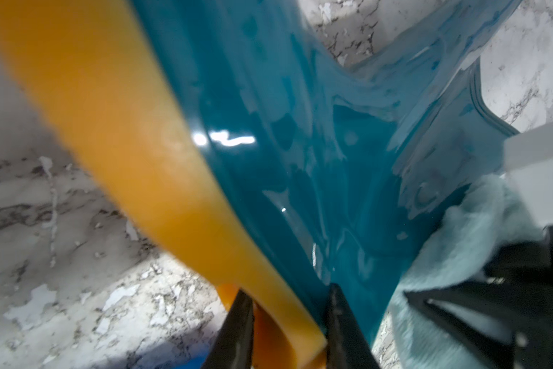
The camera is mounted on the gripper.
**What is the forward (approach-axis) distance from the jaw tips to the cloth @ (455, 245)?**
roughly 1.6 inches

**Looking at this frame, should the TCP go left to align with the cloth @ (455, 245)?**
no

